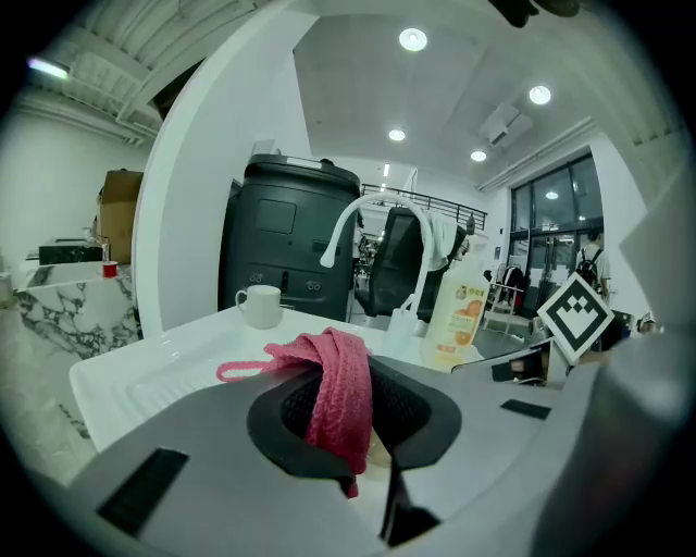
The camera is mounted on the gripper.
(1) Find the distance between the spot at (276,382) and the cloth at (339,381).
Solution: The 3D distance between the spot at (276,382) and the cloth at (339,381) comes to 0.03 m.
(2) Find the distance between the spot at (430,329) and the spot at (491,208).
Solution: The 3D distance between the spot at (430,329) and the spot at (491,208) comes to 7.23 m.
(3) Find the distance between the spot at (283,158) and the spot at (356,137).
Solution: The 3D distance between the spot at (283,158) and the spot at (356,137) comes to 5.54 m.
